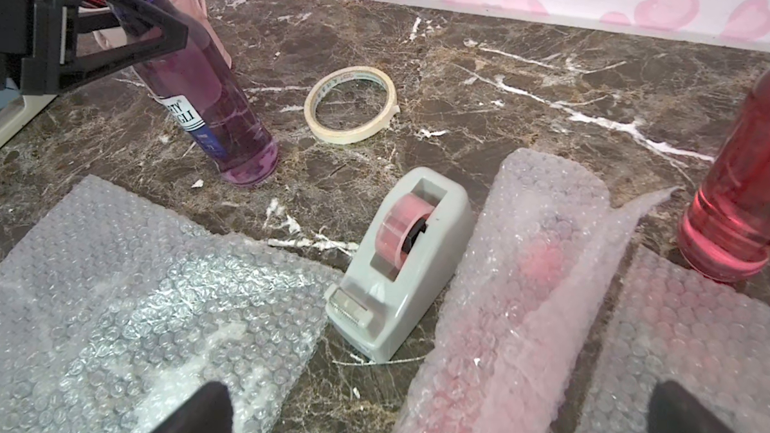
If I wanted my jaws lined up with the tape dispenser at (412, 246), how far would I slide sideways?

left: 18 millimeters

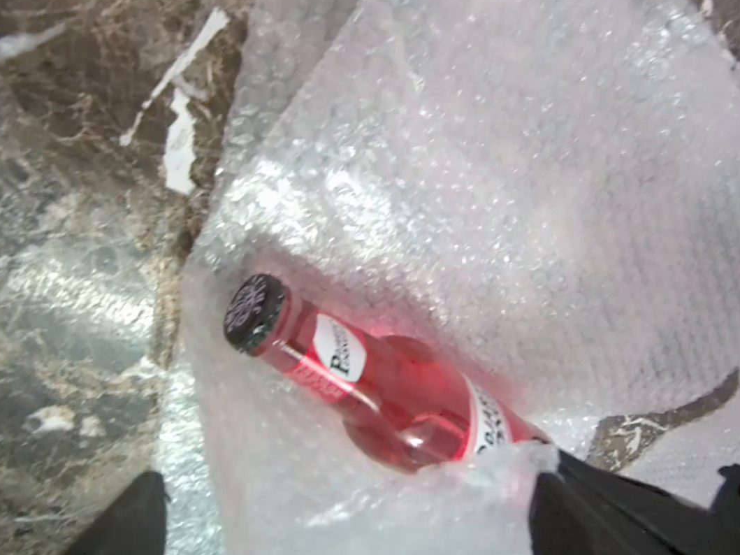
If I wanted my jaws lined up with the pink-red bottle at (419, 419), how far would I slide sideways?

right: 31 millimeters

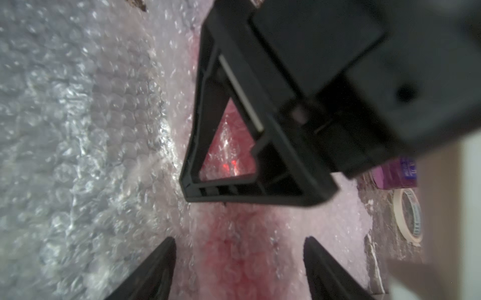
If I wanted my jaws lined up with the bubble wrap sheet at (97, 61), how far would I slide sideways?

left: 102 millimeters

